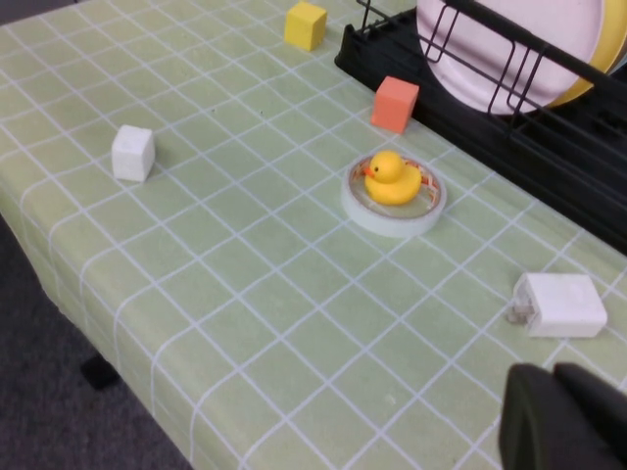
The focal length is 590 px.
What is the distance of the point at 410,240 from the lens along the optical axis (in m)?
0.50

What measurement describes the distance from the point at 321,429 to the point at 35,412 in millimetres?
937

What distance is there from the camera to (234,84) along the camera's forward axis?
60.4cm

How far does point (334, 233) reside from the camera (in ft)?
1.62

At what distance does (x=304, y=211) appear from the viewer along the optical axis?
504 millimetres

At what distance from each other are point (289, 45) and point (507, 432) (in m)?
0.61

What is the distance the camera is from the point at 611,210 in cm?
51.3

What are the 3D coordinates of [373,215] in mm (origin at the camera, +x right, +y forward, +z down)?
(51, 491, -27)

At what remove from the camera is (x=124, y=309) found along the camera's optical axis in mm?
429

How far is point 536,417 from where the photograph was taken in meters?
0.10

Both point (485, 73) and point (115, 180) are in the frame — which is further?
point (485, 73)

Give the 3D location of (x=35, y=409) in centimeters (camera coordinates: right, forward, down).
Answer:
(-52.4, 113.8, 30.8)

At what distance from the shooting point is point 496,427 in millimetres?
402

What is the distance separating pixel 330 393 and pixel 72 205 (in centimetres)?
25.6

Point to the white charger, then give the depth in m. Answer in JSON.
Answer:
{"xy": [560, 305], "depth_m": 0.442}

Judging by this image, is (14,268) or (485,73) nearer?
(485,73)

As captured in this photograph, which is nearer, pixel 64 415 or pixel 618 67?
pixel 618 67

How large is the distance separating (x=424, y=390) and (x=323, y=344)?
7.7 centimetres
